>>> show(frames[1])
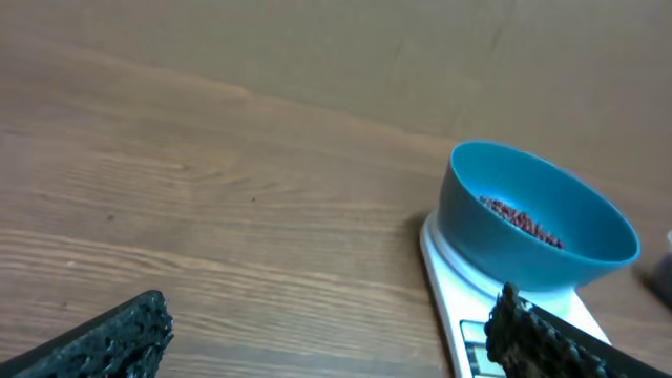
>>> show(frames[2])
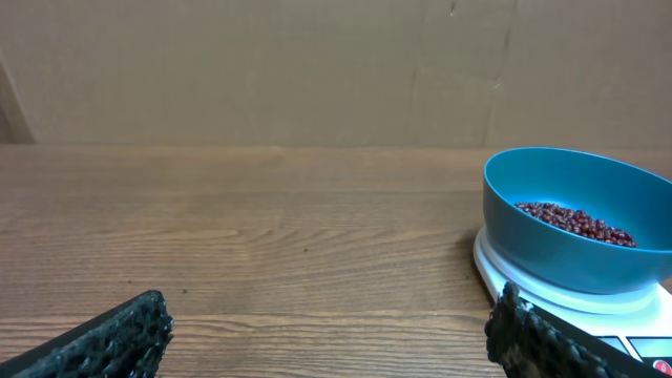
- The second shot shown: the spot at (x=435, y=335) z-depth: 0.282 metres.
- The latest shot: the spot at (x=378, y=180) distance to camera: 0.513 metres.
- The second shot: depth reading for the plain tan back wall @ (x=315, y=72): 0.565 metres.
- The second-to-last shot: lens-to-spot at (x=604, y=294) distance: 0.382 metres.
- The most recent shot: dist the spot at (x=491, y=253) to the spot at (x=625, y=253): 0.105 metres.
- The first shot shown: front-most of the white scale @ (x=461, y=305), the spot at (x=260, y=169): The white scale @ (x=461, y=305).
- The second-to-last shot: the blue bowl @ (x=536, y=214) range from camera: 0.375 metres.
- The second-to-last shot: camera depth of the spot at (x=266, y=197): 0.358 metres.
